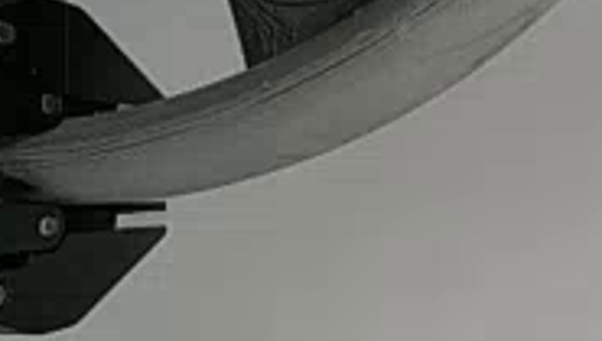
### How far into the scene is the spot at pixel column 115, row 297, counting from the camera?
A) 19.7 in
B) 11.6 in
A

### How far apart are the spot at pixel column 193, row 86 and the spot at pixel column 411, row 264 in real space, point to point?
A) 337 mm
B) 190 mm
B

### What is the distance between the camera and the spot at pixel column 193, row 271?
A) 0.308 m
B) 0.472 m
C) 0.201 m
B

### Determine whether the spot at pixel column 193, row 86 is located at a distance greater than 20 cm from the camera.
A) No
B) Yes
B

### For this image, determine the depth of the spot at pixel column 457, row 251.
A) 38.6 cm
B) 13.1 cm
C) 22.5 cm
A

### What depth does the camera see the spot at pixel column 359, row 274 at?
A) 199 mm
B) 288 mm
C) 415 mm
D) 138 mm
C

